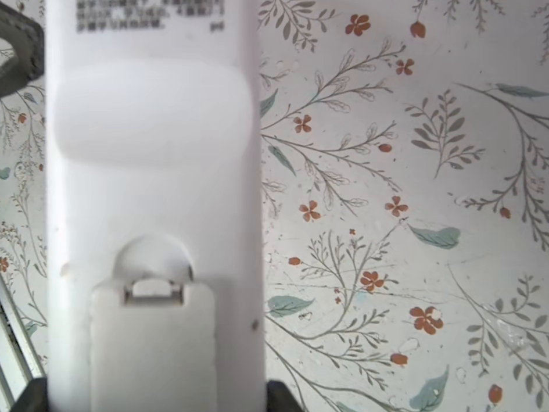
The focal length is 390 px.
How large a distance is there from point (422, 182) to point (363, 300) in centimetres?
8.3

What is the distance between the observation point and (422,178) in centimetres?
29.8

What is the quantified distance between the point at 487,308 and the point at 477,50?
0.509 ft

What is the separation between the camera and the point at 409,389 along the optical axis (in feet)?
0.937

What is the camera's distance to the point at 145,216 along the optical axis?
74mm

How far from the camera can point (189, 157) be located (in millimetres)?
77

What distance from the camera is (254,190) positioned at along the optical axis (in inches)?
3.25

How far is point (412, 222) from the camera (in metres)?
0.296

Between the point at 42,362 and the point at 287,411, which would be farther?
the point at 42,362

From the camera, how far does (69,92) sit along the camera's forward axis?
0.070 m

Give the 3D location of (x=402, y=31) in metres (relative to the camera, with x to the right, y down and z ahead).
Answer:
(0.085, -0.118, 0.310)

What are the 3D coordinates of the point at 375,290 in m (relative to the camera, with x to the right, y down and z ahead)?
(0.061, 0.052, 0.294)

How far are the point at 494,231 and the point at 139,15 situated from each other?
26.9cm

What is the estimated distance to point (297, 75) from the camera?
0.317m

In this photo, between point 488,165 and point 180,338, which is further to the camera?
point 488,165
